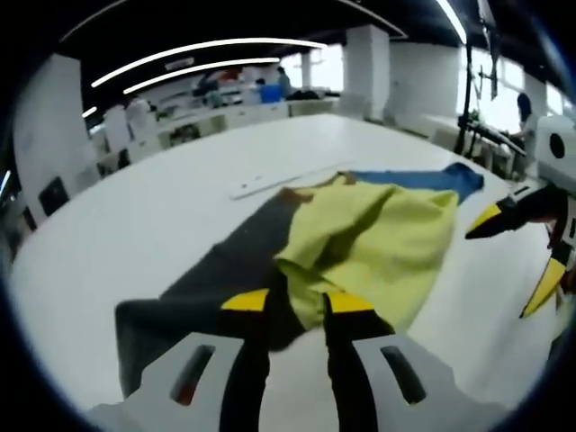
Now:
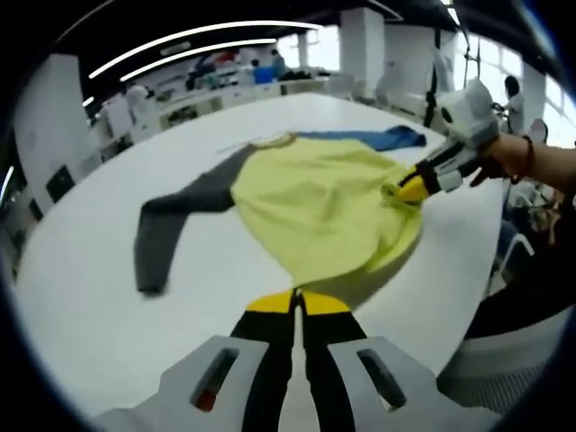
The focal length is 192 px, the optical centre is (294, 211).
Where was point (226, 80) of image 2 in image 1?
[229, 99]
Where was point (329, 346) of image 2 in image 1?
on the gripper
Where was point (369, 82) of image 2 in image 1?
[375, 102]
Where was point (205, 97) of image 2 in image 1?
[208, 115]
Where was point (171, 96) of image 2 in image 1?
[174, 113]
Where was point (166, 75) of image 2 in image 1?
[169, 91]
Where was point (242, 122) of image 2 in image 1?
[261, 149]
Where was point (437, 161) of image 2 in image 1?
moved
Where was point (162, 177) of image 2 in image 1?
[148, 237]
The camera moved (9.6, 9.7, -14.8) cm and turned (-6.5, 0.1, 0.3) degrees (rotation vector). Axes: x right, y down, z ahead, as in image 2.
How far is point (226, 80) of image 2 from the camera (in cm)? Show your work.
Match in image 1: (229, 99)
Lens distortion: too large to triangulate
Depth: about 423.1 cm
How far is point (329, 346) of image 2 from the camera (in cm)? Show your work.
Match in image 1: it moves with the camera, so can't triangulate
Depth: about 5.7 cm
